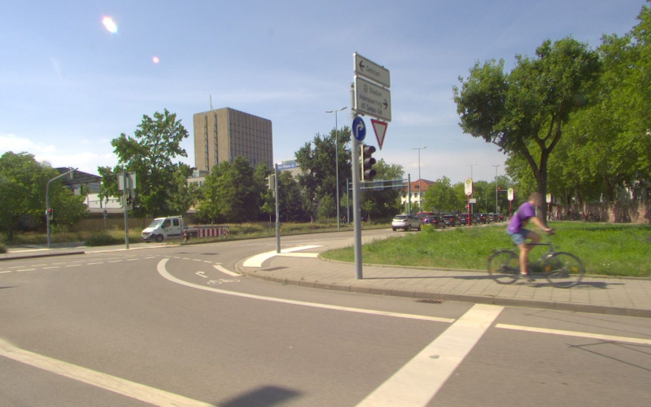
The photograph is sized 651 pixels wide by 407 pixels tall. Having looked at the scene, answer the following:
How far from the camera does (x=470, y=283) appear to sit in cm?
957

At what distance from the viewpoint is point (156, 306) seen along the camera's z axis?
796 cm

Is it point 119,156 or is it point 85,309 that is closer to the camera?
point 85,309

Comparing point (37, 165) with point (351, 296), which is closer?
point (351, 296)

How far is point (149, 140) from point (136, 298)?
51647 millimetres

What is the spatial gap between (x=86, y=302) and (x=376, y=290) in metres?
5.94

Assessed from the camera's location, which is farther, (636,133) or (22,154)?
(22,154)

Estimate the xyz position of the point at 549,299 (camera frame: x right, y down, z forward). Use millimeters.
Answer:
(4065, 1681, 7848)

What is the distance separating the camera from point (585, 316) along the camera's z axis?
7.03 m

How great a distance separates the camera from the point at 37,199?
118 ft

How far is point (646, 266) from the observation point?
10.1 m

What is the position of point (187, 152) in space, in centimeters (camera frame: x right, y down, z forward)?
(-1753, -617, 5366)

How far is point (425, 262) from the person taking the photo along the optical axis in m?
12.4

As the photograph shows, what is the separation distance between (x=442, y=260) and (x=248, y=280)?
574 cm

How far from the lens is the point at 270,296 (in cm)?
908

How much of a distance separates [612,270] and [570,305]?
3.04 m

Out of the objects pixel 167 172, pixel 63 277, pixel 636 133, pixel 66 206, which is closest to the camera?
pixel 63 277

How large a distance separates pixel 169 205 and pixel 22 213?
1433cm

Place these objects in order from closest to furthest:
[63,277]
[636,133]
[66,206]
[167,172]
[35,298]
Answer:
1. [35,298]
2. [63,277]
3. [636,133]
4. [66,206]
5. [167,172]

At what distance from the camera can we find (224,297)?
884 cm

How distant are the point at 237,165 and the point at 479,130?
48.4 metres

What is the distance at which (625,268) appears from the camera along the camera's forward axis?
400 inches

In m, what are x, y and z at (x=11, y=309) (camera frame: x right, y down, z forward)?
(-5.79, 1.86, 7.53)
